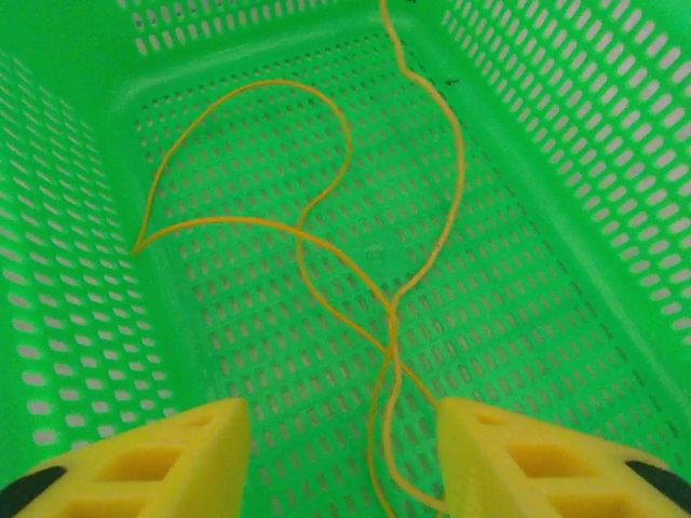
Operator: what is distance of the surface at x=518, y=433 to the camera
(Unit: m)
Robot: The estimated depth of the surface at x=518, y=433 from the camera is 0.073 m.
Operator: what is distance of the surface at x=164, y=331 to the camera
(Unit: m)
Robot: The estimated depth of the surface at x=164, y=331 from the camera is 0.170 m.
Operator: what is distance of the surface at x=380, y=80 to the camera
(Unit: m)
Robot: The estimated depth of the surface at x=380, y=80 from the camera is 0.241 m.
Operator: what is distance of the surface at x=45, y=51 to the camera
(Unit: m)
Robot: The estimated depth of the surface at x=45, y=51 from the camera is 0.178 m.
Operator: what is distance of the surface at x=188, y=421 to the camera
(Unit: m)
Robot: The estimated depth of the surface at x=188, y=421 from the camera is 0.080 m.
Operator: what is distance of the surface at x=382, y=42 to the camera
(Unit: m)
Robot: The estimated depth of the surface at x=382, y=42 from the camera is 0.251 m.
